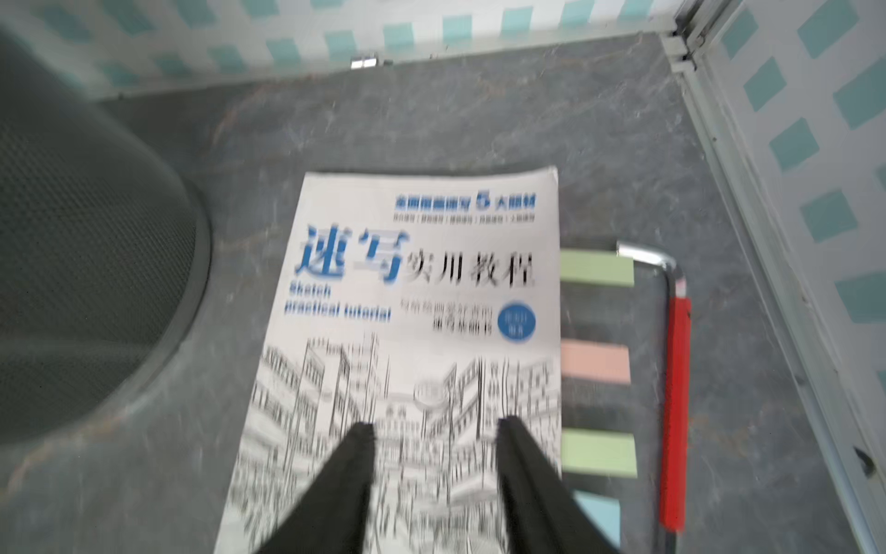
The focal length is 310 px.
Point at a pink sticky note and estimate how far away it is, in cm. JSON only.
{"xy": [589, 360], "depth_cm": 20.9}
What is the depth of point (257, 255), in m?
0.249
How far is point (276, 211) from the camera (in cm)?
26.0
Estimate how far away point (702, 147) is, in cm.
26.3
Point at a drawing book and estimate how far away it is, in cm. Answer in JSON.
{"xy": [413, 335], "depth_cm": 22.1}
